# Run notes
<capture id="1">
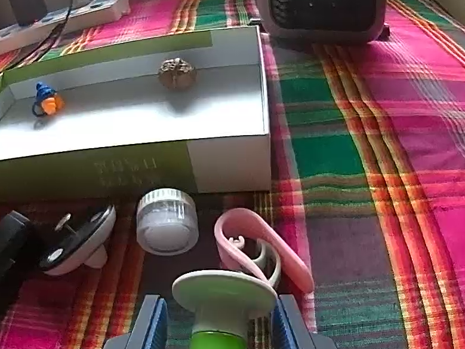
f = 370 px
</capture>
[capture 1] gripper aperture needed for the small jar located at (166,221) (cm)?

About 2.7cm, judging by the image.

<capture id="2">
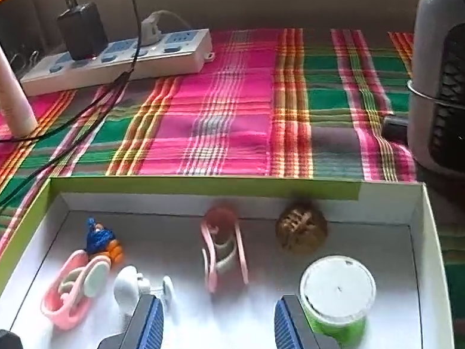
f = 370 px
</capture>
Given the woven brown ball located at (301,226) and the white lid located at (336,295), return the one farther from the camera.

The woven brown ball is the farther one.

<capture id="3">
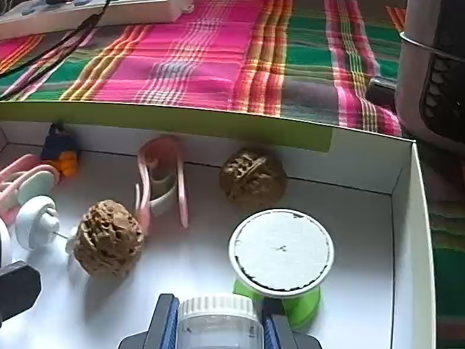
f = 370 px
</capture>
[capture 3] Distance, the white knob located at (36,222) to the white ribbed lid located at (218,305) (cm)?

Around 9.0cm.

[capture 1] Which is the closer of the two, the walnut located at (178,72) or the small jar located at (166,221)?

The closer one is the small jar.

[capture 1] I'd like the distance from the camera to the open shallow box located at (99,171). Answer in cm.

The camera is 18.4cm from the open shallow box located at (99,171).

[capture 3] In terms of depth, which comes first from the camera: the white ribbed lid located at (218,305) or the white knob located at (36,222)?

The white ribbed lid is closer.

